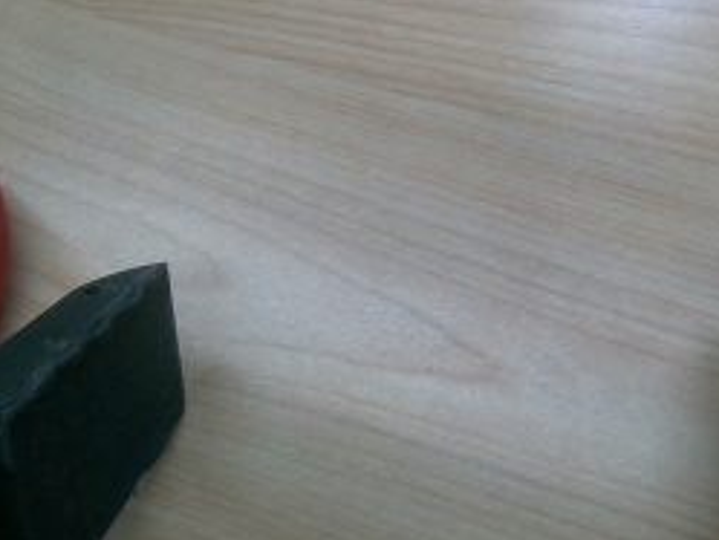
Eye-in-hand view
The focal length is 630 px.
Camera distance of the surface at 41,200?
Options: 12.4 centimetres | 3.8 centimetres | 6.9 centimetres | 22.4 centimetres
12.4 centimetres

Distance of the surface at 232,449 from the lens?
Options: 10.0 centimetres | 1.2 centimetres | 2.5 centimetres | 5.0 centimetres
10.0 centimetres

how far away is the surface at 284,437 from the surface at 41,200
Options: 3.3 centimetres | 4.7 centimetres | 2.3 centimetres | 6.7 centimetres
6.7 centimetres

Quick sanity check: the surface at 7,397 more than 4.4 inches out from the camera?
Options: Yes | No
No

